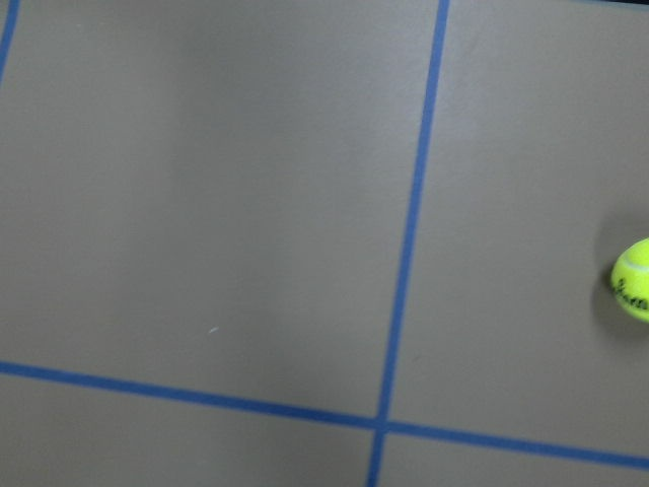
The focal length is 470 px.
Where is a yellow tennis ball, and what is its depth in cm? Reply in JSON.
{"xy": [630, 276], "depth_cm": 37.4}
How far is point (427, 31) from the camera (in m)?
0.437
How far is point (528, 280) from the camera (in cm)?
41.0
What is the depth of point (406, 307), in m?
0.407
